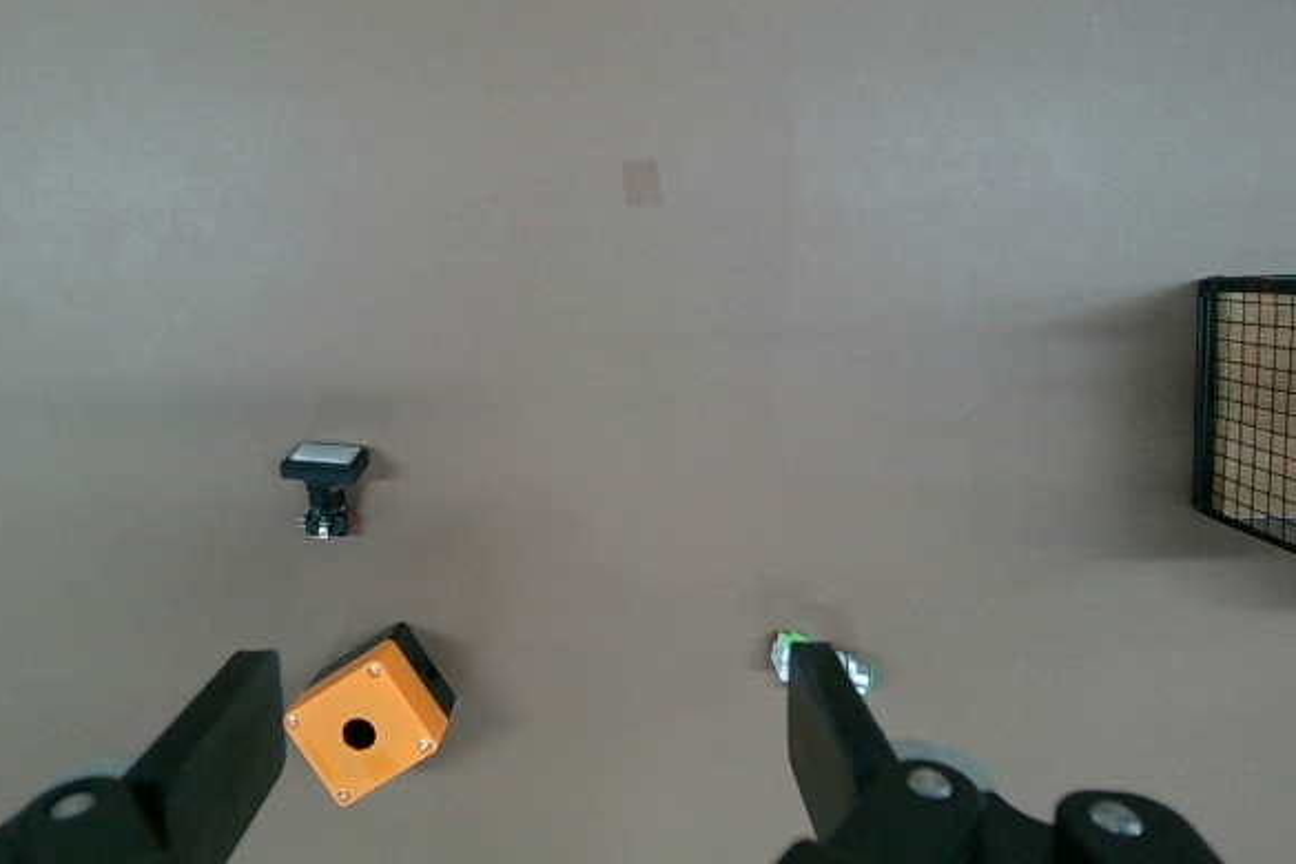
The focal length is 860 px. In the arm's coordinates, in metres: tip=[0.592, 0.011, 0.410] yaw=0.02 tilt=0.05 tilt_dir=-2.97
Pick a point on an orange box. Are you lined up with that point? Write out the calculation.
Orange box: pixel (373, 714)
Going straight down, the gripper lands at: (608, 375)
Offset right in the image ≈ -0.149 m
Offset up in the image ≈ -0.204 m
Image right, in the arm's axes = (cos(yaw), sin(yaw)) = (cos(0.02), sin(0.02)) = (1.000, 0.020)
Image up, in the arm's axes = (-sin(yaw), cos(yaw)) = (-0.020, 1.000)
Move = offset right × image right + offset up × image up = -0.149 × (1.000, 0.020) + (-0.204) × (-0.020, 1.000) = (-0.145, -0.207) m
Target = tip + move = (0.592, 0.011) + (-0.145, -0.207) = (0.447, -0.196) m
Length of the move = √((-0.145)² + (-0.207)²) = 0.253 m
Lined up (within 0.02 m)? 0.253 ≥ 0.02, so no
